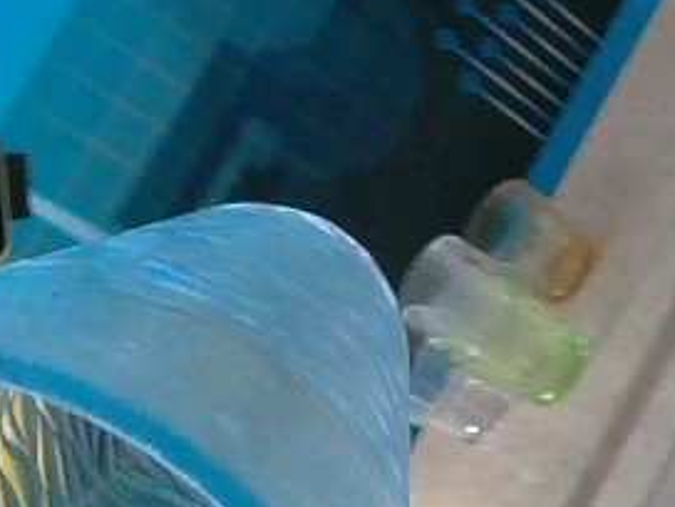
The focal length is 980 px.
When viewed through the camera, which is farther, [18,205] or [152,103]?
[152,103]

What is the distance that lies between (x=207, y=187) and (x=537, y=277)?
279mm

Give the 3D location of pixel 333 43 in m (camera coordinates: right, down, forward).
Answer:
(-0.003, -0.177, 0.838)

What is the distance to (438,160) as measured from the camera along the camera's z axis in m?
0.878

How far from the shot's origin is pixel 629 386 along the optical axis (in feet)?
2.017

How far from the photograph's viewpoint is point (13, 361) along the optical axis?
0.239 feet

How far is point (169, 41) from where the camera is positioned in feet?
2.595

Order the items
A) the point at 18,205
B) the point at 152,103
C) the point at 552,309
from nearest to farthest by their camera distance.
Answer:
the point at 18,205 → the point at 552,309 → the point at 152,103

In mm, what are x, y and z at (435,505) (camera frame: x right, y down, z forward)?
(74, 191, 725)

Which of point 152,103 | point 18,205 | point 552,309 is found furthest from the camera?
point 152,103

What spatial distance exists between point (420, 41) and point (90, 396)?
0.822 m

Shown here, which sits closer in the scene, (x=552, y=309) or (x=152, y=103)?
(x=552, y=309)

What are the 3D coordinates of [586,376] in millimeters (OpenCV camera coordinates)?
(171, 84, 656)

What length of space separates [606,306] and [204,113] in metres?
0.356

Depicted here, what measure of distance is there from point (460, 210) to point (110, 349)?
819 mm

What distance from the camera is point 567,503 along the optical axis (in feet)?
1.966

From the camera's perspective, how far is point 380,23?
85.1cm

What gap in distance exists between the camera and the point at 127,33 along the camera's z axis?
30.68 inches

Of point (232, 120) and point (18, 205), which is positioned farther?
point (232, 120)

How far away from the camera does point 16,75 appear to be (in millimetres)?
753

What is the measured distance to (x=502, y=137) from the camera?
899mm

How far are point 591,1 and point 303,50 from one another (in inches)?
11.50

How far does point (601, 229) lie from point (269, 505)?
697 mm
